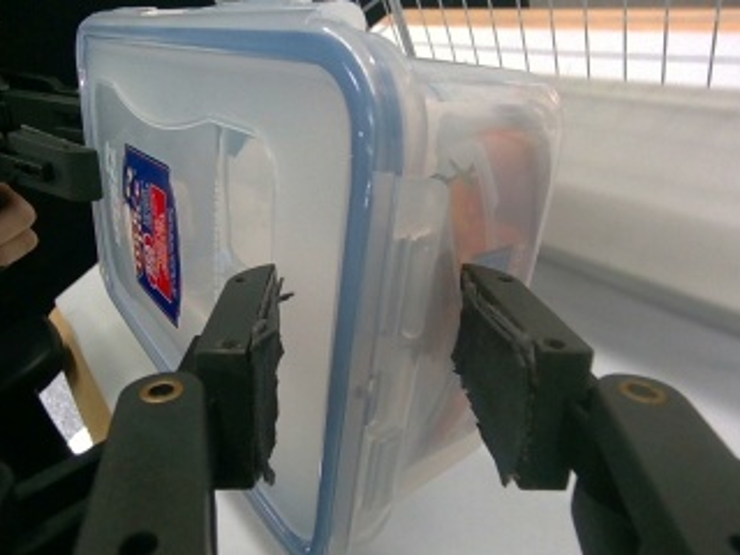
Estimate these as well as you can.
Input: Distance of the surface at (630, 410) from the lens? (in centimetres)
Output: 6.8 cm.
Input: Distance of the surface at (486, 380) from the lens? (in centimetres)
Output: 9.0 cm.
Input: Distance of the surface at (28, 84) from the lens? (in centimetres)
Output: 25.7 cm.
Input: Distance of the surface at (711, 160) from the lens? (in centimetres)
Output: 29.6 cm.
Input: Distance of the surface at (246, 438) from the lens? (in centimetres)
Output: 7.1 cm.
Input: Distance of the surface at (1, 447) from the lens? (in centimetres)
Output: 42.8 cm.
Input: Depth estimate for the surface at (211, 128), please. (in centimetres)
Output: 14.9 cm.
